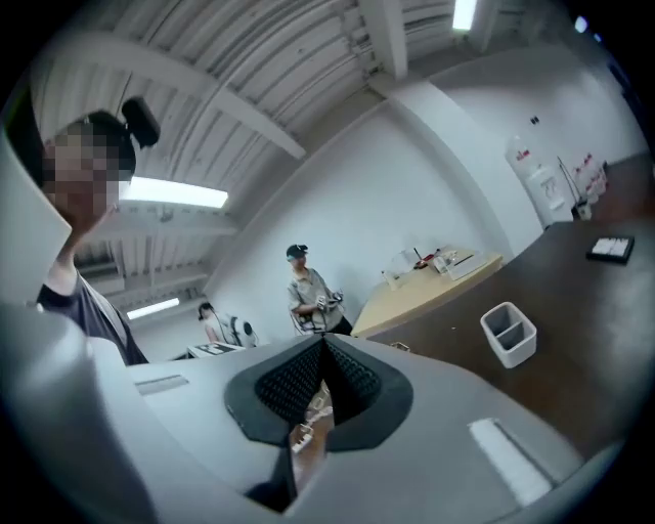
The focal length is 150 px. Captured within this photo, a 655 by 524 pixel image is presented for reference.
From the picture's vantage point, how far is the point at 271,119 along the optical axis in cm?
129.6

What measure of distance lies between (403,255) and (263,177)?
221.1 centimetres

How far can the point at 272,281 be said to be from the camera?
2434 millimetres

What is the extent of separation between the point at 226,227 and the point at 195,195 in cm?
122.0

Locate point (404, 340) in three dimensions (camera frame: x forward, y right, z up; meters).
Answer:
(0.558, 0.324, -0.335)

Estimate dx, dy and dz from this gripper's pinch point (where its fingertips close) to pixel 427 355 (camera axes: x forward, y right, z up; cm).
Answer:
(29.3, 33.2, -25.8)

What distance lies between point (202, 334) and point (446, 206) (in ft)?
18.726

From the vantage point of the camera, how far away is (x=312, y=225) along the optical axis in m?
2.022

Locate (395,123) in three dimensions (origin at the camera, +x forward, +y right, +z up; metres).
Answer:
(1.410, 0.830, 1.635)

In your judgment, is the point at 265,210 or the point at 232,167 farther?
the point at 265,210

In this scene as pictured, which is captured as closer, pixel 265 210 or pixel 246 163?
pixel 246 163

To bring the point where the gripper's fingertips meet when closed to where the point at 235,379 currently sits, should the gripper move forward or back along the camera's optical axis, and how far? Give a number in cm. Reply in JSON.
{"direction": "back", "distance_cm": 5.0}

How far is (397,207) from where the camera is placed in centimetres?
158.7

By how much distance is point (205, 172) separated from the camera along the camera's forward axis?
4.754 ft

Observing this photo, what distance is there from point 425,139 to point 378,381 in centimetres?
219.9

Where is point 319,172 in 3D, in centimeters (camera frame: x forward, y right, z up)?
(185.7, -8.5, 113.1)

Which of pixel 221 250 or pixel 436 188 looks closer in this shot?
pixel 436 188

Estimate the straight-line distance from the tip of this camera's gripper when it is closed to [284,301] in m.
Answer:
2.466

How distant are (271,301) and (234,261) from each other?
3.610ft

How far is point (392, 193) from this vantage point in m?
1.586

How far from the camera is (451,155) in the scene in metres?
1.115

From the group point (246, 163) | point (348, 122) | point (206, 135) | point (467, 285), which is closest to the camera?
point (467, 285)

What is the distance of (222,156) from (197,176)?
0.405 metres

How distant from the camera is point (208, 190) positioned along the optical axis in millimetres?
1155

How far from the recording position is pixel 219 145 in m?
1.280

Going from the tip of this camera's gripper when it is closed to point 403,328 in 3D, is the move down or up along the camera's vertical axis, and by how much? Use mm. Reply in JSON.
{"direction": "down", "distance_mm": 269}

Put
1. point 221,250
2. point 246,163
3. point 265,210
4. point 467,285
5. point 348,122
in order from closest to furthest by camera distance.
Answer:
point 467,285
point 348,122
point 246,163
point 265,210
point 221,250
